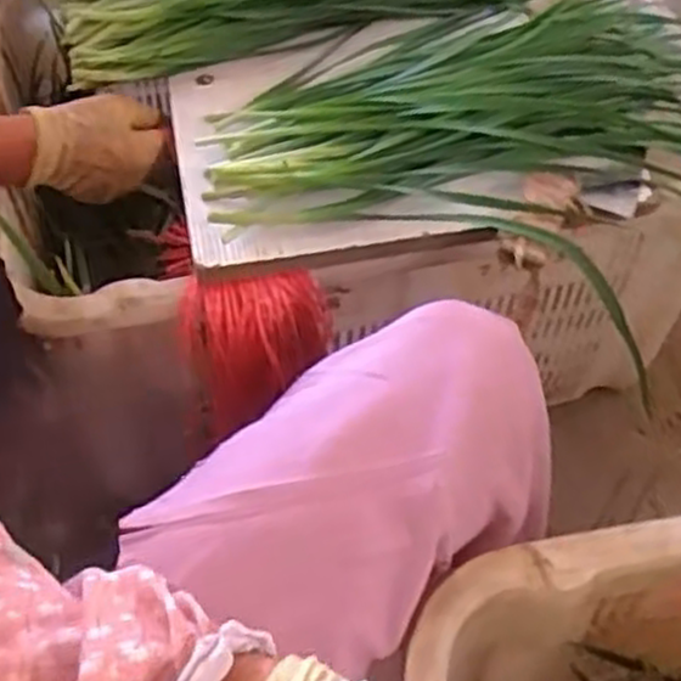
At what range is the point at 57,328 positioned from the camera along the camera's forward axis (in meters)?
0.65

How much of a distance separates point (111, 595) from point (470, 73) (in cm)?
52.9

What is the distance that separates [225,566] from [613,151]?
0.46 m

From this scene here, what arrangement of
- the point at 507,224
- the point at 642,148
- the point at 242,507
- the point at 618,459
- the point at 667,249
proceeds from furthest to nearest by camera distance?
the point at 618,459 → the point at 667,249 → the point at 642,148 → the point at 507,224 → the point at 242,507

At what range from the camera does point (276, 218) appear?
0.67 m

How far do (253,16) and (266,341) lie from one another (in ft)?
1.05

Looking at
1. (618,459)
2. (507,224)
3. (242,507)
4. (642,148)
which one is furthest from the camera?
(618,459)

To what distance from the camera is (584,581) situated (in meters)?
0.56

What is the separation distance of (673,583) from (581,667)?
0.13 meters

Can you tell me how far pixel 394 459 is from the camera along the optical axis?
0.53 metres

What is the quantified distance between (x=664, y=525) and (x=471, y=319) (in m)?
0.17

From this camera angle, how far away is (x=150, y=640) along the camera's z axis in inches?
15.06

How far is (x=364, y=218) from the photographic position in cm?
67.1

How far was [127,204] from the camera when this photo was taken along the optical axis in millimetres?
961

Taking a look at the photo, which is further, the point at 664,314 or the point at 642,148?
the point at 664,314

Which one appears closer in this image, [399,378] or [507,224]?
[399,378]

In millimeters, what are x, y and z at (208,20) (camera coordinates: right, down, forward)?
(-117, -284, 782)

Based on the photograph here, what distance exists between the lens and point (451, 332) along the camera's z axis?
568mm

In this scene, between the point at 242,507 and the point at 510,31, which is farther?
the point at 510,31

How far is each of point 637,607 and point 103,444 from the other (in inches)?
19.55

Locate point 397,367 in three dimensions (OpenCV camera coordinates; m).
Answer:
(0.033, 0.014, 0.552)

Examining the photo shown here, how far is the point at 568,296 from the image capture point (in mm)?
854

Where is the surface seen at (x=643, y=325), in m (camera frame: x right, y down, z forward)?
(0.304, -0.018, 0.935)
